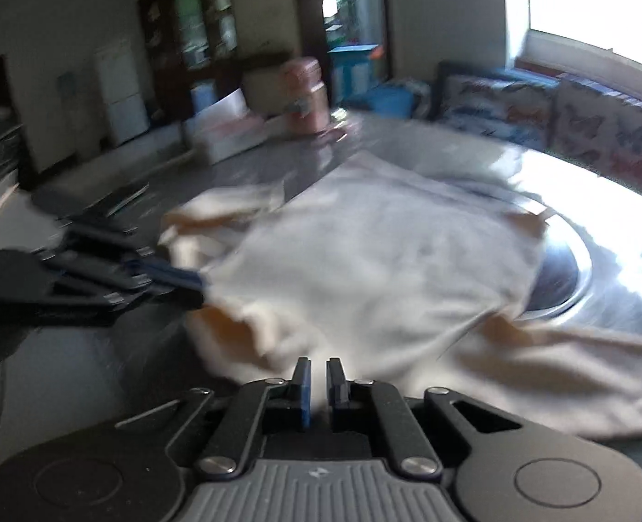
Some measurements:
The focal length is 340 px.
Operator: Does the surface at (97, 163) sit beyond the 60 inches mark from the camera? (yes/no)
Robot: Yes.
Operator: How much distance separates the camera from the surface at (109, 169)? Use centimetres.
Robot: 312.7
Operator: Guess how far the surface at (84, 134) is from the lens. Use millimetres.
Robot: 3659
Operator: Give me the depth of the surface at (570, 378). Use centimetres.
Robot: 19.3
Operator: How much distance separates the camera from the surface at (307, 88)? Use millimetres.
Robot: 600
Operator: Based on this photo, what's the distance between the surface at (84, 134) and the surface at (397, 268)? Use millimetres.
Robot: 5048
